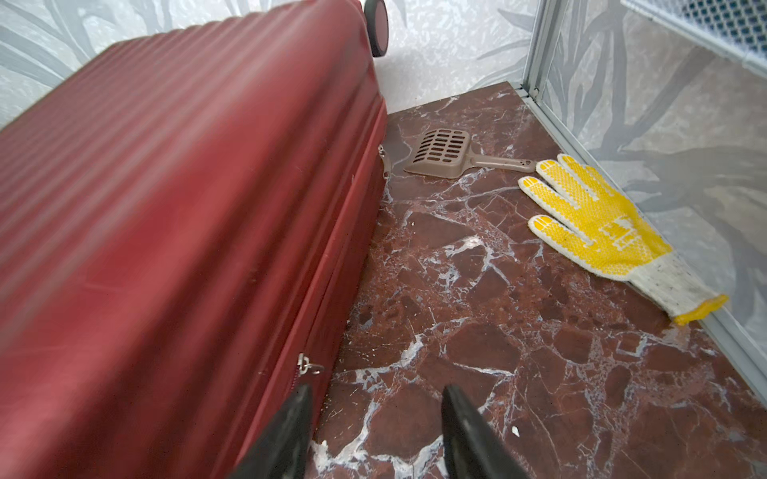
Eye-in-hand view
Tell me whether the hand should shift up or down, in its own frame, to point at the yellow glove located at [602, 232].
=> The gripper should go down.
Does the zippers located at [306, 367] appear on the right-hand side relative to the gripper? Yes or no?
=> No
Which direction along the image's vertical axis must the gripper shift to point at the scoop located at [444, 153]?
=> Move up in the image.
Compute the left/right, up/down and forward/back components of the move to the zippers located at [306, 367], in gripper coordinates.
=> It's 5.1cm to the left, 7.7cm down and 7.5cm forward.
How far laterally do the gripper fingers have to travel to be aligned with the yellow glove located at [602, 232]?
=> Maybe 27.3cm to the right.
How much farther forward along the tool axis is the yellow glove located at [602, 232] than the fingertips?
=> 23.6cm more.
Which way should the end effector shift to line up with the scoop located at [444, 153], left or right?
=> Pretty sure it's right.
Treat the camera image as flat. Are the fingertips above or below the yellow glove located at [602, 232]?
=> In the camera image, the fingertips are below the yellow glove located at [602, 232].
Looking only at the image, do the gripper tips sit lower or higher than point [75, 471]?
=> In the image, the gripper tips appear higher than point [75, 471].
